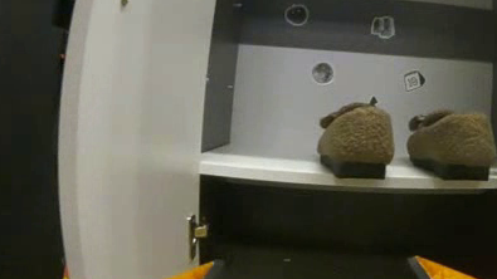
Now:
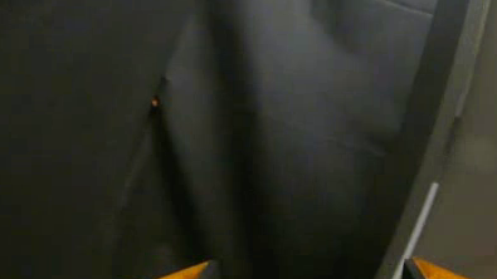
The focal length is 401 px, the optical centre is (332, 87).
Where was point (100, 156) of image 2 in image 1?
[22, 106]
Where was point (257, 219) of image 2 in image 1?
hidden
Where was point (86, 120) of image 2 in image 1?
[5, 76]
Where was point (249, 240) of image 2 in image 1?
hidden
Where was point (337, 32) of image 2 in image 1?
out of view
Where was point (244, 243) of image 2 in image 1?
hidden
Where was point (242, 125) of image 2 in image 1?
hidden
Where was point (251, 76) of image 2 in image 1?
hidden
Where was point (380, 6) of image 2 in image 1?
out of view
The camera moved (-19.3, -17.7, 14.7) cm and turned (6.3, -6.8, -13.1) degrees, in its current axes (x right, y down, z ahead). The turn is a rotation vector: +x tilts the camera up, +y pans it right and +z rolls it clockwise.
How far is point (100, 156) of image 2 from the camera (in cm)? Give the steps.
Match in image 1: (22, 106)
Lens distortion: too large to triangulate
Depth by eye ≈ 69.7 cm
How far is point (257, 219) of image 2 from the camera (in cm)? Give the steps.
Match in image 1: hidden, so can't triangulate
Depth by eye ≈ 81.5 cm
